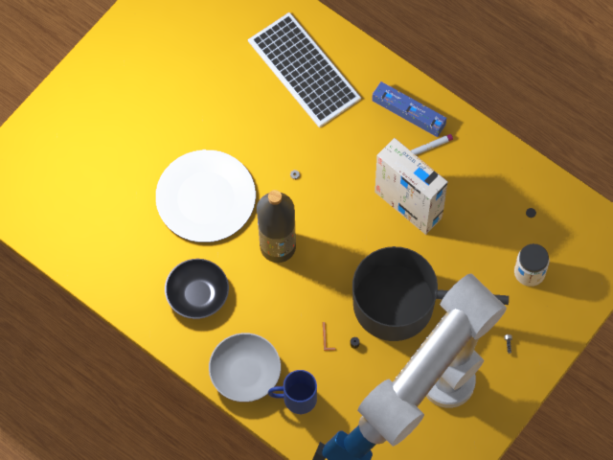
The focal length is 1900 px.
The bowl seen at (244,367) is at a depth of 14.7 feet.
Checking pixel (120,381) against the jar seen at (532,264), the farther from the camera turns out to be pixel (120,381).
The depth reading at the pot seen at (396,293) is 14.9 feet.
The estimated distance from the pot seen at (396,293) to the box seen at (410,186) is 0.9 feet.
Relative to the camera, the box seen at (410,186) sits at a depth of 14.6 feet.
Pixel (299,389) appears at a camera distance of 14.7 feet.
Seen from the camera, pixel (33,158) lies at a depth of 15.4 feet.
